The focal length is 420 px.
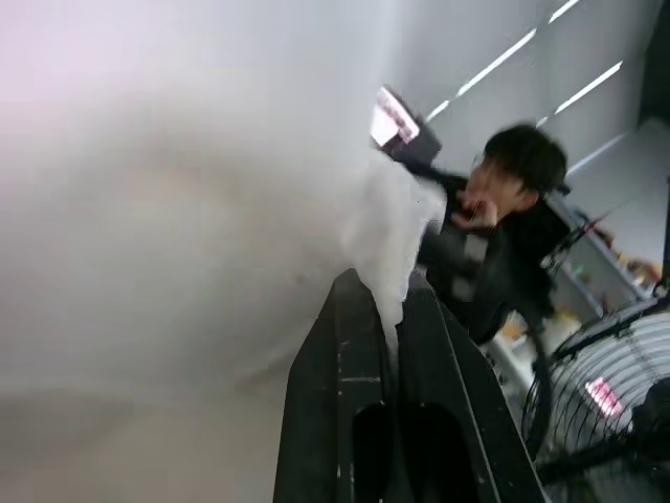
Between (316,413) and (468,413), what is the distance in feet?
0.071

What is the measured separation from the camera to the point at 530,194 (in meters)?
0.914

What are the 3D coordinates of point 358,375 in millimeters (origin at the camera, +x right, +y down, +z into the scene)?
(4, 19, 62)

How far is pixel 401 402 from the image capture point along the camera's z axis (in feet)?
0.208

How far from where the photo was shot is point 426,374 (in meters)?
0.061

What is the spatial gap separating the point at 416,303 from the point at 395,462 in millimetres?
25

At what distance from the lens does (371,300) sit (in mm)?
72

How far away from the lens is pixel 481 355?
2.63 inches

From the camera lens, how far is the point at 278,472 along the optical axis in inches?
2.17

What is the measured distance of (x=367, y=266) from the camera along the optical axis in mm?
77

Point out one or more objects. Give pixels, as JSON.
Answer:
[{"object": "person", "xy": [513, 232]}, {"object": "fan", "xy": [608, 409]}]

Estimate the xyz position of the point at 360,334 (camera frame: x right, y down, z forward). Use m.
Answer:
(0.004, 0.013, 0.067)

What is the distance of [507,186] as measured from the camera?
35.98 inches
